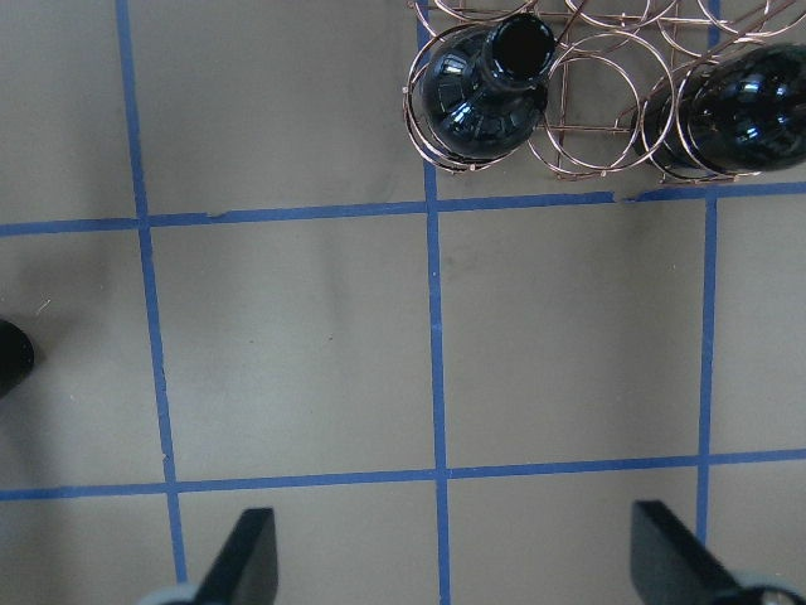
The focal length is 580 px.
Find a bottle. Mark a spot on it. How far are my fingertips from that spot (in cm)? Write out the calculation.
Where the fingertips would meet: pixel (449, 517), depth ~ 16.0 cm
Bottle: pixel (469, 66), depth ~ 30.2 cm
Ahead = object depth - fingertip depth = 30.2 - 16.0 = 14.2 cm
Right of the fingertips ~ 2.0 cm
Down from the fingertips ~ -18.1 cm
Straight-line distance = sqrt(ahead**2 + right**2 + down**2) = sqrt(14.2**2 + 2.0**2 + (-18.1)**2) = 23.1 cm
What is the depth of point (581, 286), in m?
0.501
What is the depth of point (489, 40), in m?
0.234
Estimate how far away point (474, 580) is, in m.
0.541
